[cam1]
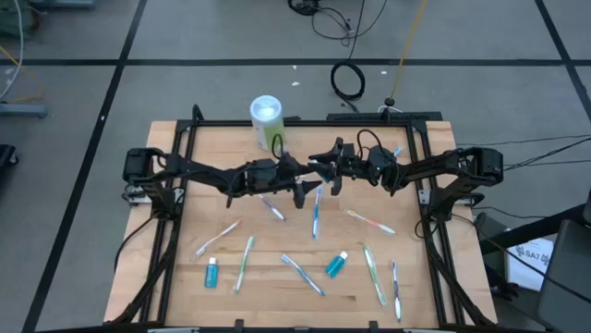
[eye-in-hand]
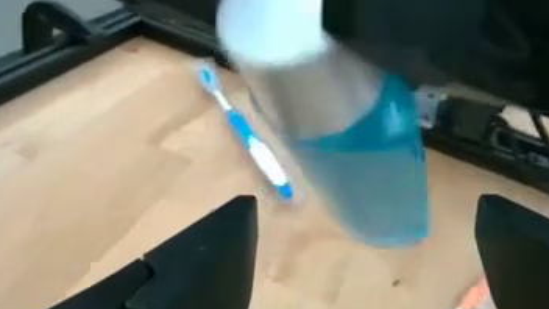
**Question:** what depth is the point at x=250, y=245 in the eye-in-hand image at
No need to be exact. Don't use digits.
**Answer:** ten centimetres

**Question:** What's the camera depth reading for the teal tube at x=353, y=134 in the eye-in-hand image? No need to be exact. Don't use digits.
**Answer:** eight centimetres

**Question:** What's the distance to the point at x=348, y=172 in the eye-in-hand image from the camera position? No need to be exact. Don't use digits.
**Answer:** nine centimetres

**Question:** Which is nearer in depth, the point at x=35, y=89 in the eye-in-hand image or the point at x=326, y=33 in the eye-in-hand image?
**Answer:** the point at x=326, y=33 in the eye-in-hand image

